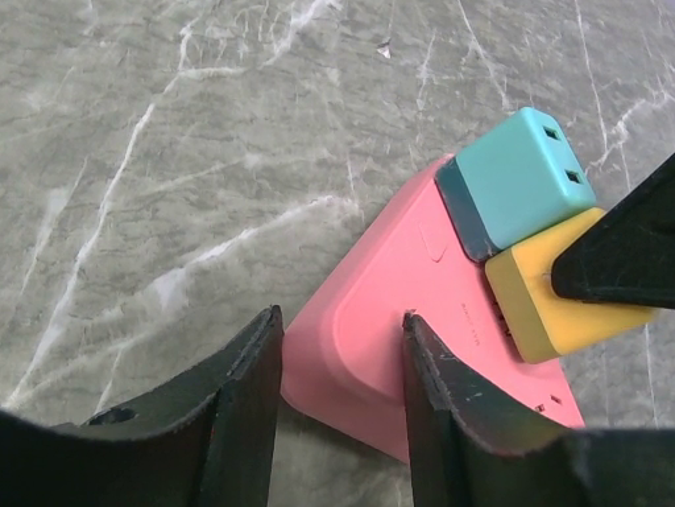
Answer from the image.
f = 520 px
The teal plug seen at (517,182) measures 4.8 centimetres across.
The real-world distance between the pink socket block seen at (409,262) and the yellow plug seen at (549,325) is approximately 5.1 centimetres.
